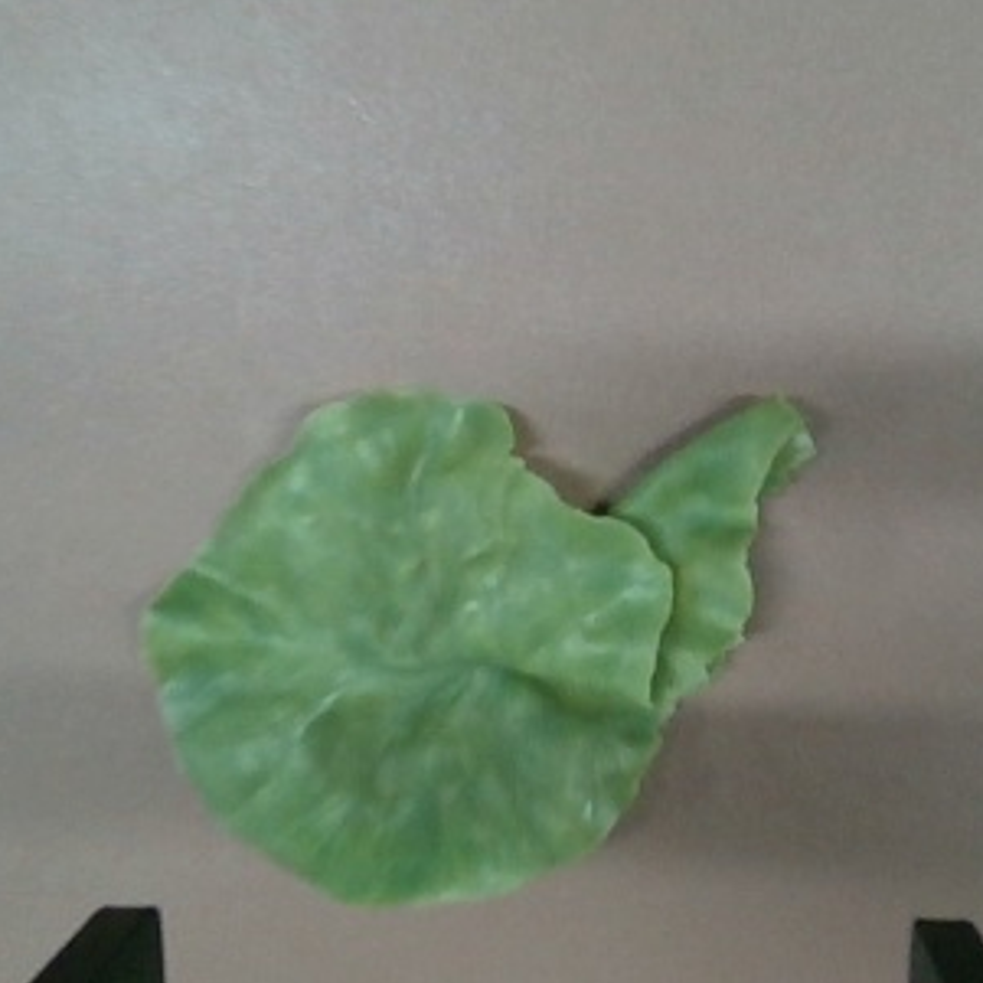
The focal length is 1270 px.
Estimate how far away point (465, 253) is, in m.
0.256
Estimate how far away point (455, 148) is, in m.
0.252
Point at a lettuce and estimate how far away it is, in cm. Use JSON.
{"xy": [429, 703], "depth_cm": 26.9}
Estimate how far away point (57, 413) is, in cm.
26.2
